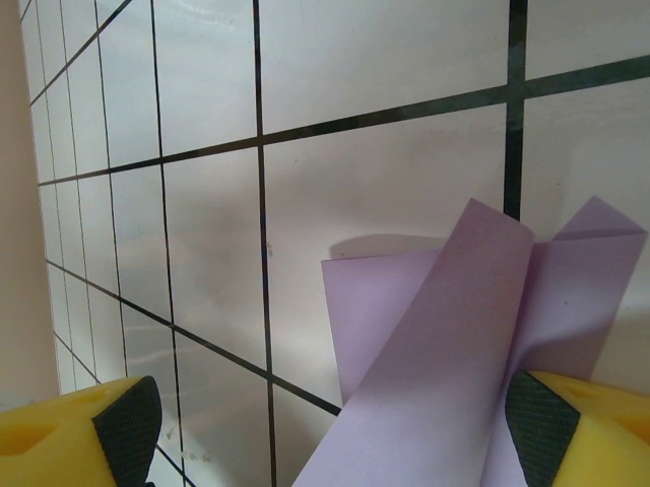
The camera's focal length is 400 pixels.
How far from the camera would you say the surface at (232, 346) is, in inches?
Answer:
About 7.7 inches from the camera.
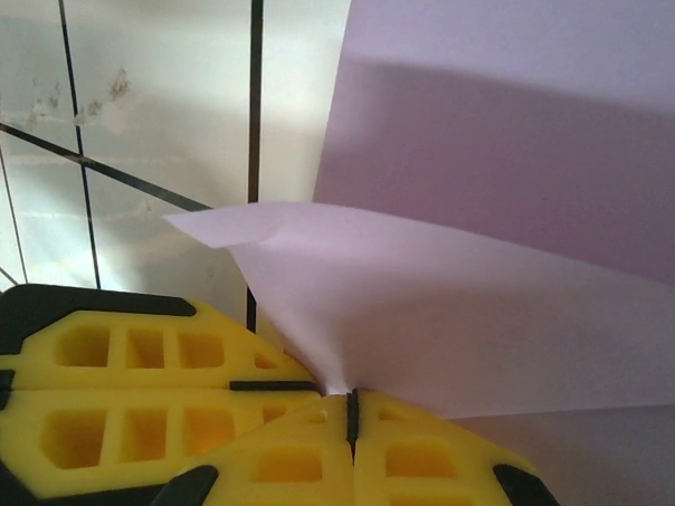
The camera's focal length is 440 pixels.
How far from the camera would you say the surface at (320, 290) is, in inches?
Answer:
About 3.7 inches from the camera.
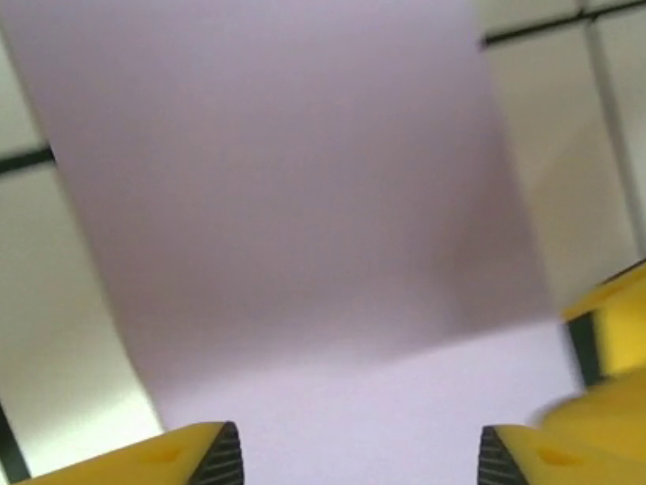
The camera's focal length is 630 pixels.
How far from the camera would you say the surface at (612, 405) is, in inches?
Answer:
About 4.0 inches from the camera.
